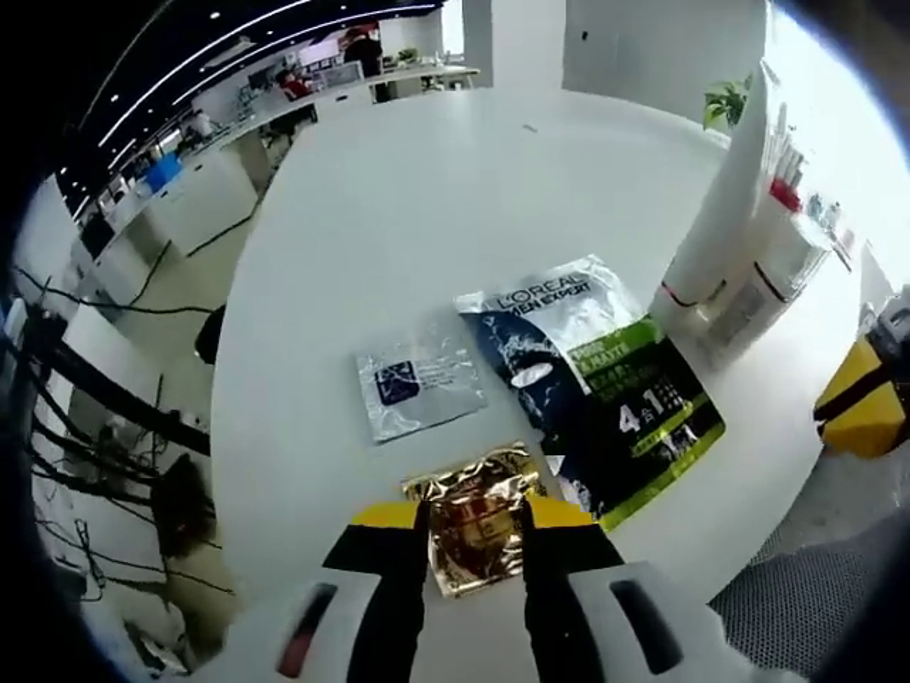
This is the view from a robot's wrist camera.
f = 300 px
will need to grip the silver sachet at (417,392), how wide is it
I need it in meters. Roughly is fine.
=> About 0.06 m
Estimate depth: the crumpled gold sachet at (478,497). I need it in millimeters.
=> About 133 mm
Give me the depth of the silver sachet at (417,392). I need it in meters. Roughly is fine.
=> About 0.16 m
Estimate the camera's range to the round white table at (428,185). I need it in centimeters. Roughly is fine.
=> About 28 cm
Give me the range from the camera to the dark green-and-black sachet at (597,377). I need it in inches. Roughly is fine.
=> About 6 in
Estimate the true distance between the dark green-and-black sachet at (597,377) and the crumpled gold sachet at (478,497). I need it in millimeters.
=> About 91 mm
